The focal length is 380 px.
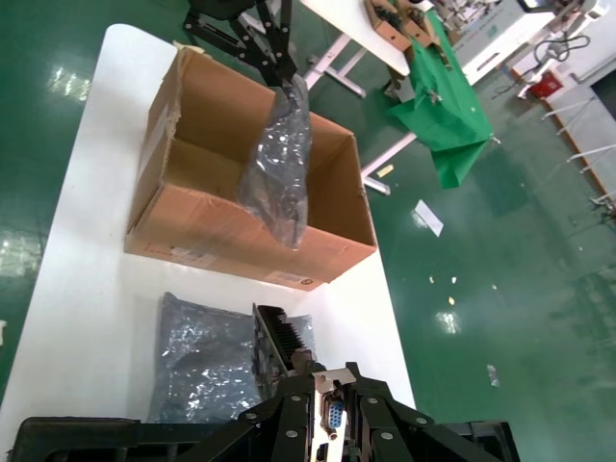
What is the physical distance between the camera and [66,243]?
45.7 cm

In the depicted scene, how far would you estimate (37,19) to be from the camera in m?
1.505

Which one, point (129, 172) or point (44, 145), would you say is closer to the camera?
point (129, 172)

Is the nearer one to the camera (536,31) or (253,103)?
(253,103)

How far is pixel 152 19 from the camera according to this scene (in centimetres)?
192.9

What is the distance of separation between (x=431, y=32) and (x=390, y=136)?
40.13 inches

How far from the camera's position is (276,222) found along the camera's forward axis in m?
0.390

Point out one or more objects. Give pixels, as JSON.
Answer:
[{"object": "card", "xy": [274, 347]}]

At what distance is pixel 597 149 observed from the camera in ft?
18.910

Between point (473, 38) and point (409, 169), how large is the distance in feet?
3.723

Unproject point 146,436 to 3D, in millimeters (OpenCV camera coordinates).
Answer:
(-124, 154, 283)

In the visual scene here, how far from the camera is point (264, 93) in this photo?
22.86 inches

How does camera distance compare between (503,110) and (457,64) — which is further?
(503,110)

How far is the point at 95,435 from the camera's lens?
261 mm

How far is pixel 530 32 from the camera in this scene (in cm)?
267.7

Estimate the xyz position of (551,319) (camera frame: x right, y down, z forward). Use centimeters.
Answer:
(199.5, 70.6, 307.9)

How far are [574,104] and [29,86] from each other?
24.020 ft

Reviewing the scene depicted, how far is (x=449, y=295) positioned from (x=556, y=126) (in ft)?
18.445
